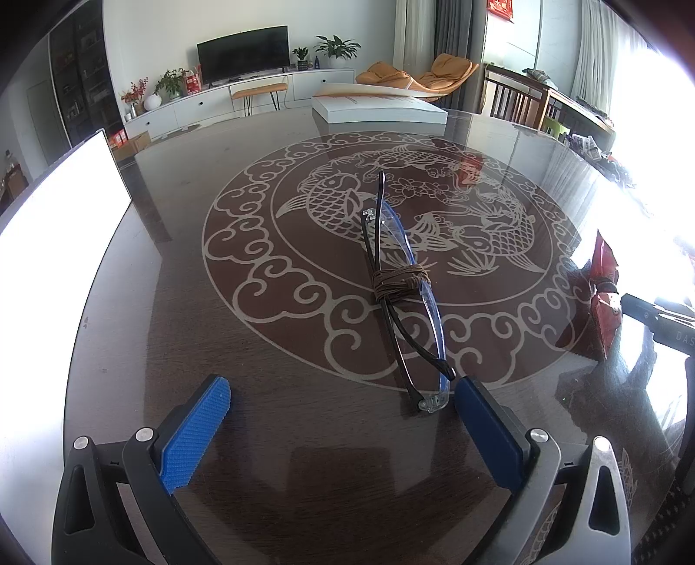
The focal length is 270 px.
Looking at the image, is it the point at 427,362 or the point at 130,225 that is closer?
the point at 427,362

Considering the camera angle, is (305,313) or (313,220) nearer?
(305,313)

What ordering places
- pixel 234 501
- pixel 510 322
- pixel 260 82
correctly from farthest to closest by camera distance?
1. pixel 260 82
2. pixel 510 322
3. pixel 234 501

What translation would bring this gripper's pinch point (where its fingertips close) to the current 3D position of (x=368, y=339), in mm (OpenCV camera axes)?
(14, -16, 3)

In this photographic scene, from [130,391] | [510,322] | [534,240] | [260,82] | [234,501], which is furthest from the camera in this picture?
[260,82]

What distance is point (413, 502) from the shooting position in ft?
0.283

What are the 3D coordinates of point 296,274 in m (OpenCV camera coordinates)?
(-0.027, -0.016, 0.159)

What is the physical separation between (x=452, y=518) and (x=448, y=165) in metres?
0.311

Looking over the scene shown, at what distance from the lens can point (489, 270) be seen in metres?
0.162

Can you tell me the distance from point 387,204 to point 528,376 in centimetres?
15.8

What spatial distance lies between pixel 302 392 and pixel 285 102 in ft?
9.563

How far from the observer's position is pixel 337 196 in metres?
0.208

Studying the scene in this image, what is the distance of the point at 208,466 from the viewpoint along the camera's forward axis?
9.4 cm

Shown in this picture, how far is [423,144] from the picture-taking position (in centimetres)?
29.1

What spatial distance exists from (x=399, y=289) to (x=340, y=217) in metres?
0.081

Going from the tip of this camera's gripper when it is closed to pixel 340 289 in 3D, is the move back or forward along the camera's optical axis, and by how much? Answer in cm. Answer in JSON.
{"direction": "forward", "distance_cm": 2.1}

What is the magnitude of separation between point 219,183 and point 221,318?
0.169 meters

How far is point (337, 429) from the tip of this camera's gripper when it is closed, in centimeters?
3.1

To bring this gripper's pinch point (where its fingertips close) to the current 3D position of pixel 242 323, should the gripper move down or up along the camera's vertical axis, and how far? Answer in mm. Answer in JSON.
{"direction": "up", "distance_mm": 23}

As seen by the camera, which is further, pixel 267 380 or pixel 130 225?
pixel 130 225

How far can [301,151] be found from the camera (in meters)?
0.271

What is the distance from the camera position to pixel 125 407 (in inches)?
4.13

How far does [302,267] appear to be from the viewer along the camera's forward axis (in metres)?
0.162

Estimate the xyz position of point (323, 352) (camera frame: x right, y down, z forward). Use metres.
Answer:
(-0.008, 0.025, 0.129)

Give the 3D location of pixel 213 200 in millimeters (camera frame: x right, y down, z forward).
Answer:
(-117, -92, 213)

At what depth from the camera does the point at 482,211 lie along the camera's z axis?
0.204m

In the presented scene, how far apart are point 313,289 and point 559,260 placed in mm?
206
